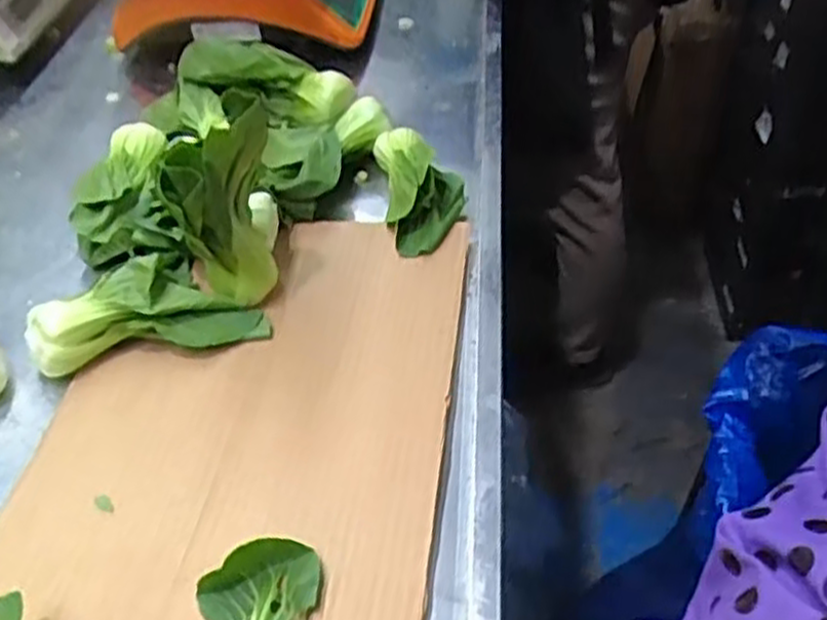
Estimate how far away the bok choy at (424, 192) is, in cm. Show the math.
Endpoints: (402, 126), (425, 254)
Physical size: about 11.7 cm
Size in pixels = sqrt((425 - 402)^2 + (254 - 126)^2) = 130 px
Focal length: about 820 px
Distance = focal length * physical size / size in pixels = 820 * 11.7 / 130 = 73.8 cm
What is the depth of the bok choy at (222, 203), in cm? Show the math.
Endpoints: (245, 110), (258, 304)
Physical size: about 14.8 cm
Size in pixels = sqrt((258 - 245)^2 + (304 - 110)^2) = 194 px
Distance = focal length * physical size / size in pixels = 820 * 14.8 / 194 = 62.6 cm
